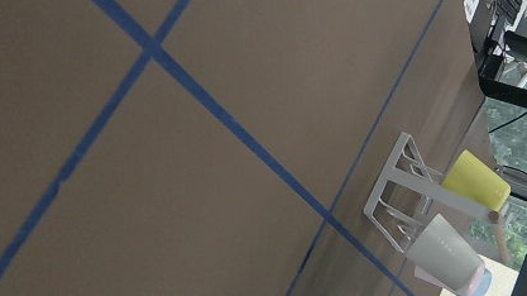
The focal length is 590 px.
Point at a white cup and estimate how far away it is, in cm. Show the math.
Pixel: (440, 251)
Opposite edges: (421, 234), (472, 275)
Size in the image = sqrt((472 - 421)^2 + (275 - 234)^2) = 65 px
Actual size: about 8.4 cm
Depth = focal length * actual size / size in the image = 590 * 8.4 / 65 = 76.2 cm
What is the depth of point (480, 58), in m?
1.330
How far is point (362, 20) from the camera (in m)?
0.654
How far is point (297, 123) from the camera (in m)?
0.599
